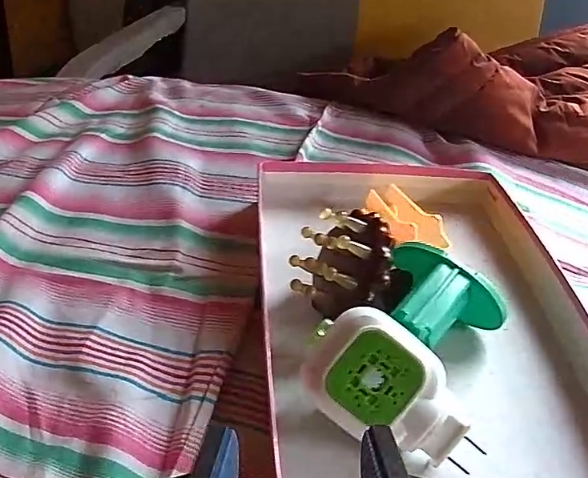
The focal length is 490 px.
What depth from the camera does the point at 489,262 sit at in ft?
1.074

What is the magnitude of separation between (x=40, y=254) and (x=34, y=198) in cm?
6.4

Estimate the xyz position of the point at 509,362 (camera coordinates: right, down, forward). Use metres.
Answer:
(0.124, 0.068, 0.257)

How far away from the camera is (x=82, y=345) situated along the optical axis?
251mm

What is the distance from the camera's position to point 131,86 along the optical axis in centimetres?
53.8

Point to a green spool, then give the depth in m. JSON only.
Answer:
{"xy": [449, 296], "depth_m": 0.249}

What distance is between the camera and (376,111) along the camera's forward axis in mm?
514

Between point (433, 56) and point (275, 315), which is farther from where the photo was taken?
point (433, 56)

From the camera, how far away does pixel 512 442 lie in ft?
0.706

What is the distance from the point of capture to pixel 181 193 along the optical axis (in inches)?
14.44

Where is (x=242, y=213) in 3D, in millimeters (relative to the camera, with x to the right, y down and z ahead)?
(-37, -19, 357)

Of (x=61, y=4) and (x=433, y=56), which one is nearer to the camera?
(x=433, y=56)

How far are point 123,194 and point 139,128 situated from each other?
0.375 feet

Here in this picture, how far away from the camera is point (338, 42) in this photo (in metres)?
0.980

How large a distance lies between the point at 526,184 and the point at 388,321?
306 millimetres

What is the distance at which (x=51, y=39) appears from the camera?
122.3 cm

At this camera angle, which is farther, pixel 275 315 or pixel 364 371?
pixel 275 315

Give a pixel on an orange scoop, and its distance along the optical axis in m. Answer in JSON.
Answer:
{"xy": [408, 216], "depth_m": 0.324}

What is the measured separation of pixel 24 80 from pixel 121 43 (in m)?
0.221
